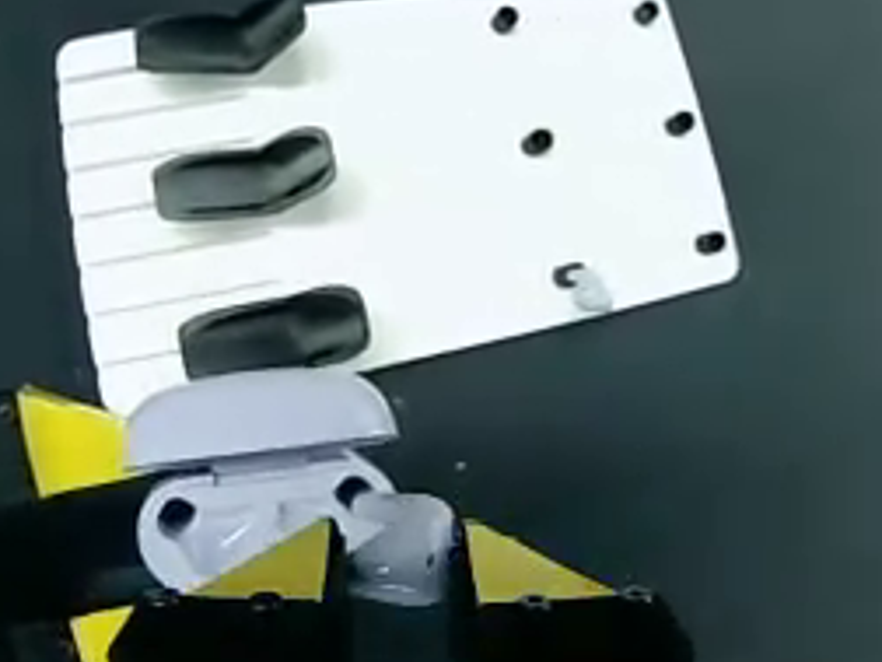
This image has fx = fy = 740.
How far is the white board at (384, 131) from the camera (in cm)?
32.9
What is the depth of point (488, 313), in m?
0.313
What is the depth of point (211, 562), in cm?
12.6
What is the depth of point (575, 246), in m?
0.326
